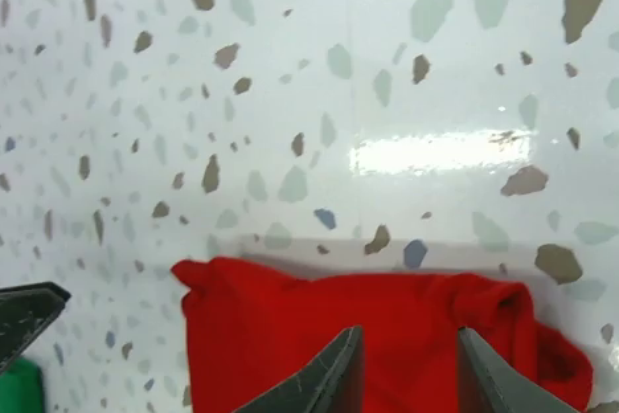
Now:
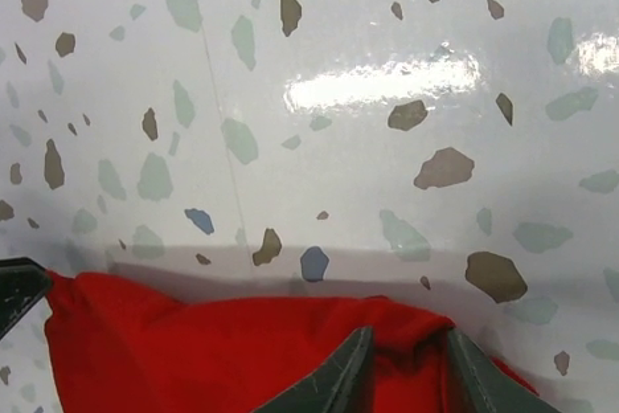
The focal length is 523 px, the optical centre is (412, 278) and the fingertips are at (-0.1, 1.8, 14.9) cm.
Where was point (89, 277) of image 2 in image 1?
[222, 262]
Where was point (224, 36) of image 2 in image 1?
[367, 83]
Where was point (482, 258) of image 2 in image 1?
[549, 249]
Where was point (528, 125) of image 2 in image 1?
[590, 150]
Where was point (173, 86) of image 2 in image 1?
[322, 117]
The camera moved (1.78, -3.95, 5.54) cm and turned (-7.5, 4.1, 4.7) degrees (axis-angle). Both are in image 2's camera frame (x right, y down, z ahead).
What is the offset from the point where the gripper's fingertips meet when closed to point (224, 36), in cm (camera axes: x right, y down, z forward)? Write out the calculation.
Match in image 1: (367, 83)
Lens distortion: small
Corrected for the turn = (367, 83) rotated by (7.5, -4.1, -4.7) degrees = (305, 4)
Disparity in x = 305 − 224 = 81 px
Pixels from centre = 305 − 412 = -107 px
Depth = (focal length × move right − pixels from centre × move ahead) ÷ disparity = (523 × 1.78 − (-107) × 5.54) ÷ 81 = (930.94 − (-592.78)) ÷ 81 = 1523.72 ÷ 81 = 18.8 cm
Right of the camera ≈ -6.9 cm
Down from the camera ≈ -8.8 cm
From the fingertips = (right, down, depth) − fingertips = (-6.9, -8.8, 18.8) − (-0.1, 1.8, 14.9) = (-6.8, -10.6, 3.9) cm
Between the fingers? no
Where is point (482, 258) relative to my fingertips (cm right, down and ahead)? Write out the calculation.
Match in image 1: (549, 249)
Lens distortion: small
Corrected for the turn = (549, 249) rotated by (7.5, -4.1, -4.7) degrees = (506, 171)
Disparity in y = 171 − 258 = -87 px
Pixels from centre = 171 − 278 = -107 px
Depth = (focal length × move down − pixels from centre × move ahead) ÷ disparity = (523 × (-3.95) − (-107) × 5.54) ÷ (-87) = (-2065.85 − (-592.78)) ÷ (-87) = -1473.07 ÷ (-87) = 16.9 cm
Right of the camera = (x − centre x) × depth ÷ focal length = (482 − 412) × 16.9 ÷ 523 = 2.3 cm
Down from the camera = (y − centre y) × depth ÷ focal length = (258 − 278) × 16.9 ÷ 523 = -0.6 cm
From the fingertips = (right, down, depth) − fingertips = (2.3, -0.6, 16.9) − (-0.1, 1.8, 14.9) = (2.4, -2.4, 2.0) cm
Between the fingers? no
